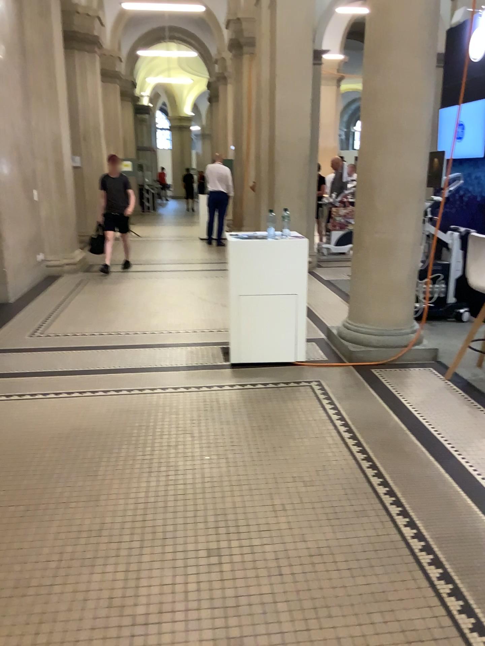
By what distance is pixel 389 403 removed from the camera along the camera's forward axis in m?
3.51

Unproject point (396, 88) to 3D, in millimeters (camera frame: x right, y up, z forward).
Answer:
(1116, 1639, 3883)

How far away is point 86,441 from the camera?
2.99 m

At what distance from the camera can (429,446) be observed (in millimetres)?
2930

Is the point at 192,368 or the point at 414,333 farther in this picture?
the point at 414,333

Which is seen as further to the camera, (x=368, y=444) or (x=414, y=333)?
(x=414, y=333)

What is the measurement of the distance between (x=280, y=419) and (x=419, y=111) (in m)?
2.43

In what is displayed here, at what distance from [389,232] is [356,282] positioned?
49 cm

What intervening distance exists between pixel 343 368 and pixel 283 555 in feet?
7.22

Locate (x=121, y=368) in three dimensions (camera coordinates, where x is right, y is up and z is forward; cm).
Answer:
(-91, -40, 407)

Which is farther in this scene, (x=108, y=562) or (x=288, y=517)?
(x=288, y=517)

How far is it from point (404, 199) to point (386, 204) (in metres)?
0.13

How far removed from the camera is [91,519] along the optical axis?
232cm

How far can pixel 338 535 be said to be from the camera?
2225mm

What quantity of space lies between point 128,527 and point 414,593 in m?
1.15

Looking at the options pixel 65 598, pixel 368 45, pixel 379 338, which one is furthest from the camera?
pixel 379 338

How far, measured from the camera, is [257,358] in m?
4.18

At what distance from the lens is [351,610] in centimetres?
184

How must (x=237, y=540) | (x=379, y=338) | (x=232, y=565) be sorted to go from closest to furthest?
(x=232, y=565) → (x=237, y=540) → (x=379, y=338)

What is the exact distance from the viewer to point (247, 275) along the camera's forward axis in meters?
4.04

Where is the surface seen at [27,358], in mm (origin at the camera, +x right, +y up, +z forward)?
(-1682, -334, 4246)

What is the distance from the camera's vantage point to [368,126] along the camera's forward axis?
13.1 feet

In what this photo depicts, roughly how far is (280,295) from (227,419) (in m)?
1.18
